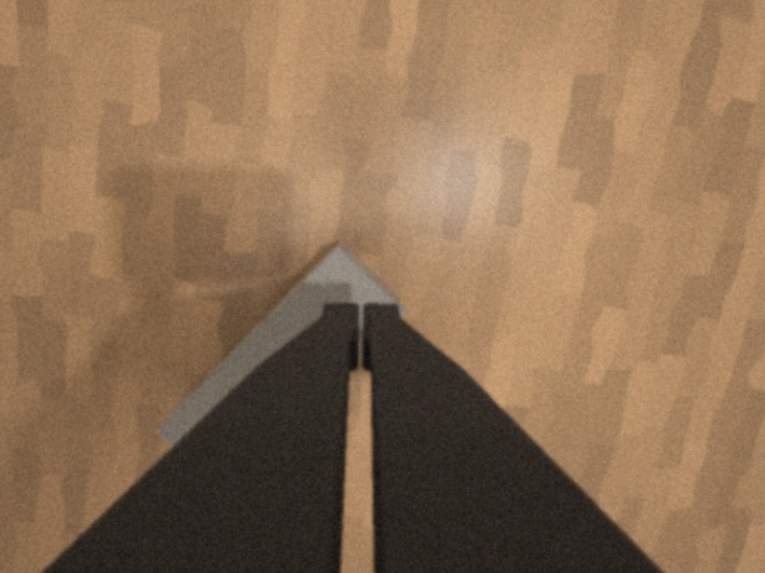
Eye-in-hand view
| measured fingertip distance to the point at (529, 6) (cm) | 14.5 |
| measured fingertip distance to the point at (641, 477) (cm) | 18.8 |
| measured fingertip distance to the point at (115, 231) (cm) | 12.7 |
